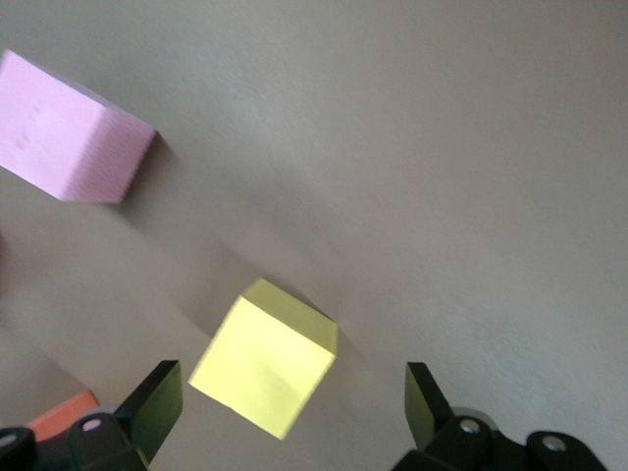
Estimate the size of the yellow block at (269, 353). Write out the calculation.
Actual size ≈ 7.8 cm
Edge pixels: (235, 411), (301, 302)
Size in the image = √((301 - 235)² + (411 - 302)²) = 127 px
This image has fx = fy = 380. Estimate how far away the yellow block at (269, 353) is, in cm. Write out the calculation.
Distance = focal length × actual size / size in the image = 380 × 7.8 / 127 = 23.3 cm
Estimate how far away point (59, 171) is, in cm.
21.4
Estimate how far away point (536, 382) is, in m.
0.266
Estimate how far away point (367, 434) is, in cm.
27.6
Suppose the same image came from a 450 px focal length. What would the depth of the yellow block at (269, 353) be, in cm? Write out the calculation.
Distance = focal length × actual size / size in the image = 450 × 7.8 / 127 = 27.6 cm
